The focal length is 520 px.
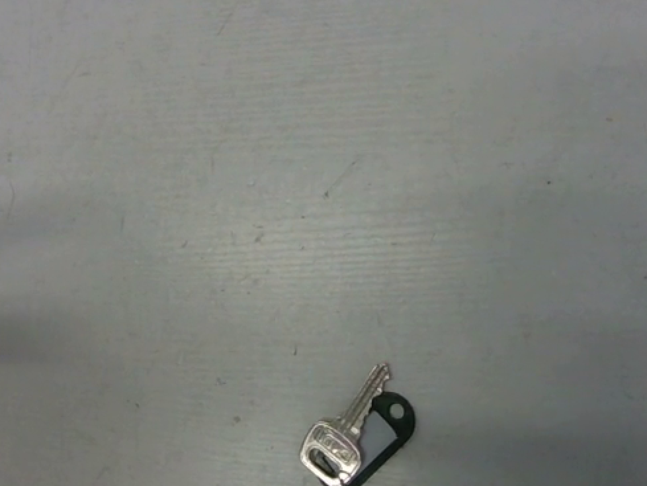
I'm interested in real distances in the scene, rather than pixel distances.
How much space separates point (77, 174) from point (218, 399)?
0.415ft

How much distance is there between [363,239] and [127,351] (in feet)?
0.401

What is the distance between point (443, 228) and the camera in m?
0.201

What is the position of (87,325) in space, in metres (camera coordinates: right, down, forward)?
(-0.111, 0.039, 0.249)

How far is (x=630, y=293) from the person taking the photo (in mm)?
181

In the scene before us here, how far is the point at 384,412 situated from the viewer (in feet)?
0.673

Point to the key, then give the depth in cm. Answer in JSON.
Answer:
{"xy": [343, 441], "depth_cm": 21.1}

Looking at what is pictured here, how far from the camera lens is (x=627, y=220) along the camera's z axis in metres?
0.182

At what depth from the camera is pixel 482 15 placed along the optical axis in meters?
0.197

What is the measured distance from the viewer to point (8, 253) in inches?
10.38

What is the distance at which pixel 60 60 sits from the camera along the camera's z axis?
25.6 cm

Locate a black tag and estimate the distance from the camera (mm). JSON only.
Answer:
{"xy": [388, 424], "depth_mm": 205}

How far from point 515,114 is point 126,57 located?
6.96 inches

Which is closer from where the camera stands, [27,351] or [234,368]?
[234,368]

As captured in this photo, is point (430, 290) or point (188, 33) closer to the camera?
point (430, 290)

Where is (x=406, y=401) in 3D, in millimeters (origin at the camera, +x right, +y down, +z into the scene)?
(33, 62, 203)

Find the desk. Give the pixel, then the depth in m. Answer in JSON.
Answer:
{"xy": [320, 119], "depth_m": 0.216}

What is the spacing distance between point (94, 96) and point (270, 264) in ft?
0.395

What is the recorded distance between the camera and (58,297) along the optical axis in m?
0.254

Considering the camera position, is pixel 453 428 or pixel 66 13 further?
pixel 66 13
